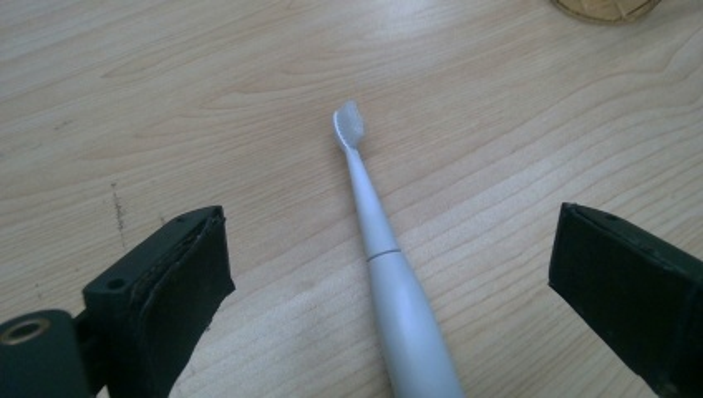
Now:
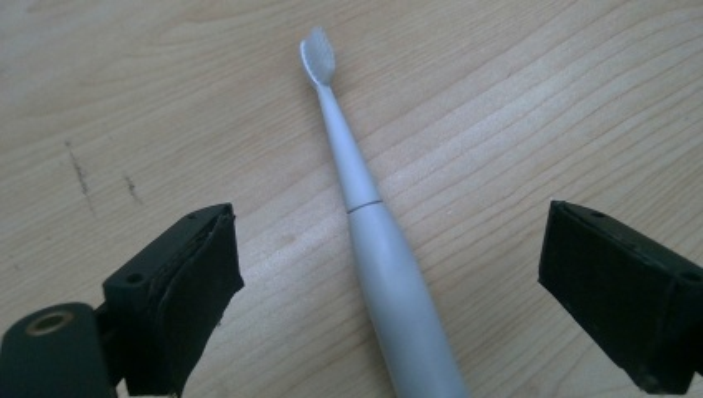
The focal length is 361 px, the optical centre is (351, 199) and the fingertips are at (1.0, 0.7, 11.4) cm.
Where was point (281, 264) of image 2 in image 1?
[298, 308]
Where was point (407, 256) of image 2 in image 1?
[422, 301]
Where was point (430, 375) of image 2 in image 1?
out of view
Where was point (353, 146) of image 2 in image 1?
[376, 200]
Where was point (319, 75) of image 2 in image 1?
[348, 139]
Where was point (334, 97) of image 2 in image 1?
[360, 158]
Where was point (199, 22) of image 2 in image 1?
[246, 93]
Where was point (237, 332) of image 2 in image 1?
[248, 376]
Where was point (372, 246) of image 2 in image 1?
[390, 290]
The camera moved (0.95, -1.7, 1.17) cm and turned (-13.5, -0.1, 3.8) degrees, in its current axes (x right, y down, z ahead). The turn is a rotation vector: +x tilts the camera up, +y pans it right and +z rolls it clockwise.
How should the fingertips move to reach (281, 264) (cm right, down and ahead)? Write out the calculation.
In image 1: (298, 308)
Lens distortion: small
With the camera's turn undone = (298, 308) rotated by (13.5, 0.1, -3.8) degrees = (305, 223)
Disparity in y = 223 - 264 = -41 px
Pixels from centre = 223 - 199 = 24 px
Depth = (focal length · move down - pixels from centre · move ahead) / disparity = (361 · (-1.7) - 24 · 1.17) / (-41) = (-613.7 - 28.08) / (-41) = -641.78 / (-41) = 15.7 cm
Right of the camera = (x - centre x) · depth / focal length = (281 - 351) · 15.7 / 361 = -3.0 cm
Down from the camera = (y - centre y) · depth / focal length = (264 - 199) · 15.7 / 361 = 2.8 cm
Offset = (right, down, depth) - fingertips = (-3.0, 2.8, 15.7) - (1.0, 0.7, 11.4) = (-4.0, 2.1, 4.3) cm
Would the fingertips close on that exact spot? no
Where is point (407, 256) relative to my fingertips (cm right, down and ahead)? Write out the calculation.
In image 1: (422, 301)
Lens distortion: small
With the camera's turn undone = (422, 301) rotated by (13.5, 0.1, -3.8) degrees = (424, 209)
Disparity in y = 209 - 256 = -47 px
Pixels from centre = 209 - 199 = 10 px
Depth = (focal length · move down - pixels from centre · move ahead) / disparity = (361 · (-1.7) - 10 · 1.17) / (-47) = (-613.7 - 11.7) / (-47) = -625.4 / (-47) = 13.3 cm
Right of the camera = (x - centre x) · depth / focal length = (407 - 351) · 13.3 / 361 = 2.1 cm
Down from the camera = (y - centre y) · depth / focal length = (256 - 199) · 13.3 / 361 = 2.1 cm
Offset = (right, down, depth) - fingertips = (2.1, 2.1, 13.3) - (1.0, 0.7, 11.4) = (1.1, 1.4, 1.9) cm
Would the fingertips close on that exact spot? no
